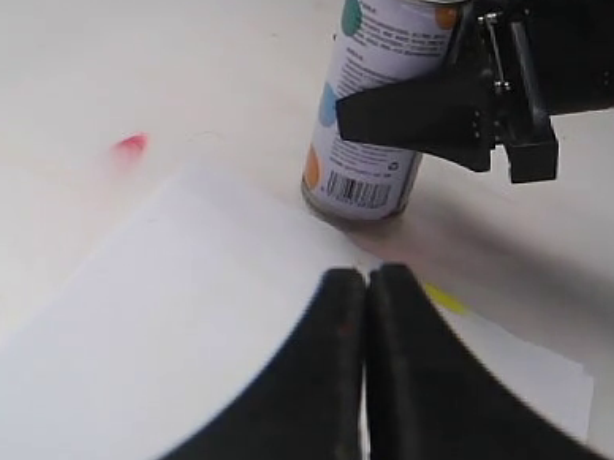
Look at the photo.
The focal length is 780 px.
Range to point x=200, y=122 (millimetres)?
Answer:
450 millimeters
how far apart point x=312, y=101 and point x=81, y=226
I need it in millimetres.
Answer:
192 millimeters
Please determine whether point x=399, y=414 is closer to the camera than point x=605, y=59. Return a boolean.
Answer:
true
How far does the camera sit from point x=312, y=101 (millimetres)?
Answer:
504 millimeters
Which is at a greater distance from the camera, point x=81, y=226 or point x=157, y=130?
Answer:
point x=157, y=130
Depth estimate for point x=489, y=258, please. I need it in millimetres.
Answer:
448 millimeters
